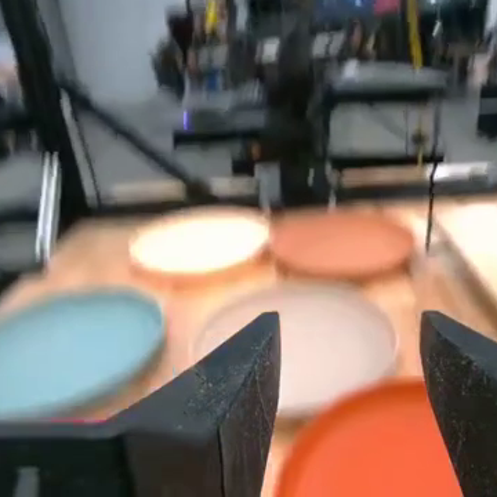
In the wrist camera image, pointing straight at the orange plate near (358, 442) requires the gripper to move down.
The approach depth from the fingertips to the orange plate near (358, 442) is about 14 cm.
The lateral offset of the orange plate near (358, 442) from the gripper fingertips is 2 cm right.
